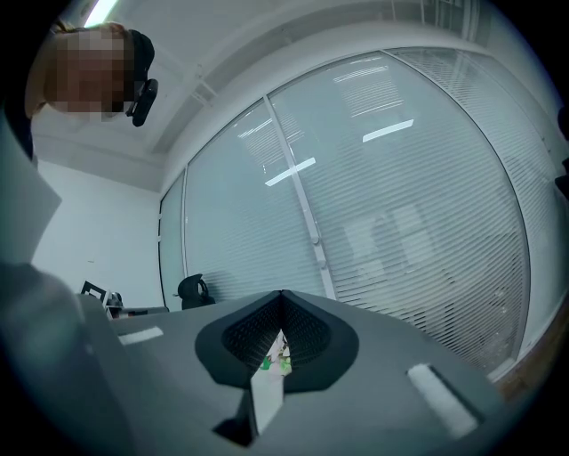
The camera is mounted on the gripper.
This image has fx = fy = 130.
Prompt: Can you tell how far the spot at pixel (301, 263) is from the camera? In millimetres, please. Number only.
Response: 555

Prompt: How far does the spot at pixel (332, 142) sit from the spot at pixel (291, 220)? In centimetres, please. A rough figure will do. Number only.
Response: 42

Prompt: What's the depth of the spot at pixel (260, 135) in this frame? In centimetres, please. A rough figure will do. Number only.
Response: 77

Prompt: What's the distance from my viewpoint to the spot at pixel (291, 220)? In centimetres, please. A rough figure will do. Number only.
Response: 60

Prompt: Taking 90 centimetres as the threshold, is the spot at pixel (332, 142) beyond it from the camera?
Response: No

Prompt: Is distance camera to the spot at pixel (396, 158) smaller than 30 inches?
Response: Yes

